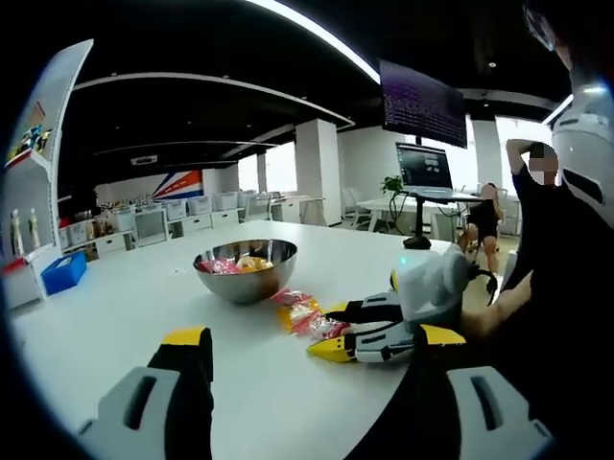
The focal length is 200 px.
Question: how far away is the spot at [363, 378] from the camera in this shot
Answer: 17.8 cm

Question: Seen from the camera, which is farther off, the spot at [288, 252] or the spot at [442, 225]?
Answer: The spot at [442, 225]

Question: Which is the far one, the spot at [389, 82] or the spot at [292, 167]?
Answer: The spot at [292, 167]

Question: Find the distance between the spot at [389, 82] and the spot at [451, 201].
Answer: 56.8 cm

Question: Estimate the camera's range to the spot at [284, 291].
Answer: 37.8 cm

